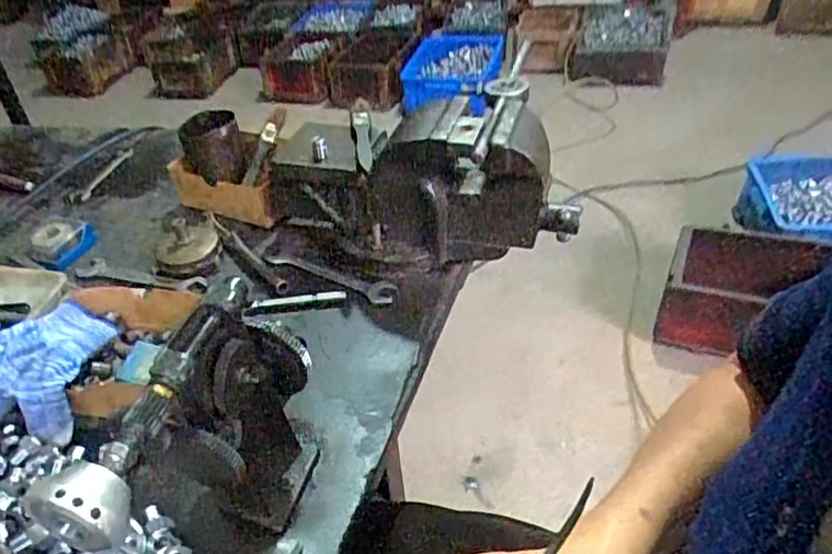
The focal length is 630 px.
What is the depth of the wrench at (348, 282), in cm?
70.6
